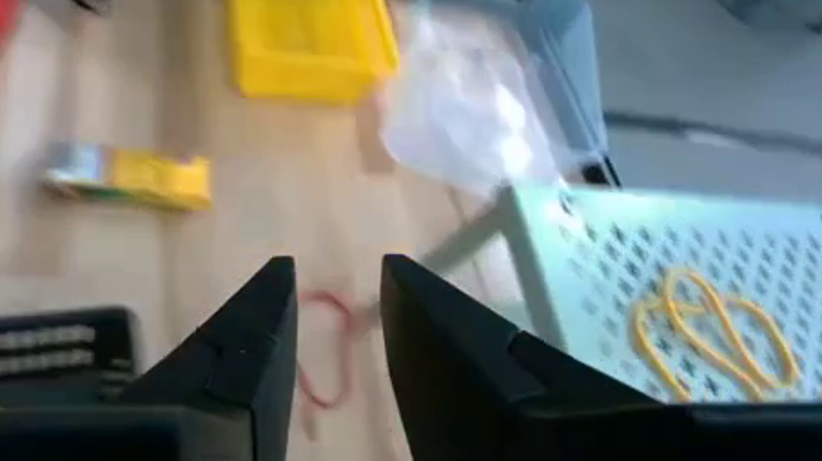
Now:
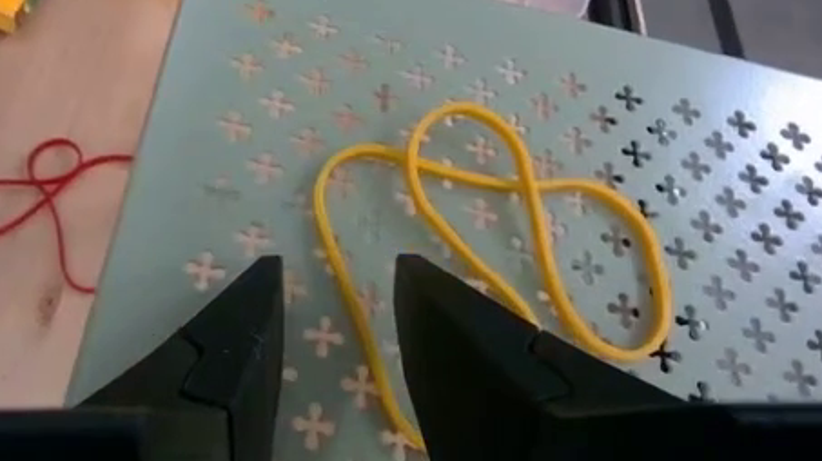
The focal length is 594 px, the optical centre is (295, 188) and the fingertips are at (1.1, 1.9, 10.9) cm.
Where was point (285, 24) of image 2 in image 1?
[580, 236]
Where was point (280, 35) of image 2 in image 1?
[581, 244]
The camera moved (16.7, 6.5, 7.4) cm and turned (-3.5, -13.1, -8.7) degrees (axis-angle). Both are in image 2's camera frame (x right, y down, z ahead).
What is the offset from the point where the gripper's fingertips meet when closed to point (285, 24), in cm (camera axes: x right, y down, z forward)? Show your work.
Match in image 1: (580, 236)
Lens distortion: small
Without the rotation = (580, 236) rotated by (3.5, 13.1, 8.7) degrees = (758, 264)
Parallax in x = 758 - 285 = 473 px
Pixels from centre = 758 - 295 = 463 px
Depth = (focal length × move right - pixels from centre × move ahead) / parallax = (594 × 16.7 - 463 × 7.4) / 473 = (9919.8 - 3426.2) / 473 = 6493.6 / 473 = 13.7 cm
Right of the camera = (x - centre x) × depth / focal length = (285 - 295) × 13.7 / 594 = -0.2 cm
Down from the camera = (y - centre y) × depth / focal length = (24 - 188) × 13.7 / 594 = -3.8 cm
From the fingertips = (right, down, depth) - fingertips = (-0.2, -3.8, 13.7) - (1.1, 1.9, 10.9) = (-1.3, -5.7, 2.8) cm
Would the fingertips close on that exact spot? no
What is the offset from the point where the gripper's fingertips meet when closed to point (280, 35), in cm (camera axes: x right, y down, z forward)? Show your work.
Match in image 1: (581, 244)
Lens distortion: small
Without the rotation = (581, 244) rotated by (3.5, 13.1, 8.7) degrees = (758, 273)
Parallax in x = 758 - 280 = 478 px
Pixels from centre = 758 - 295 = 463 px
Depth = (focal length × move right - pixels from centre × move ahead) / parallax = (594 × 16.7 - 463 × 7.4) / 478 = (9919.8 - 3426.2) / 478 = 6493.6 / 478 = 13.6 cm
Right of the camera = (x - centre x) × depth / focal length = (280 - 295) × 13.6 / 594 = -0.3 cm
Down from the camera = (y - centre y) × depth / focal length = (35 - 188) × 13.6 / 594 = -3.5 cm
From the fingertips = (right, down, depth) - fingertips = (-0.3, -3.5, 13.6) - (1.1, 1.9, 10.9) = (-1.4, -5.4, 2.7) cm
Would the fingertips close on that exact spot? no
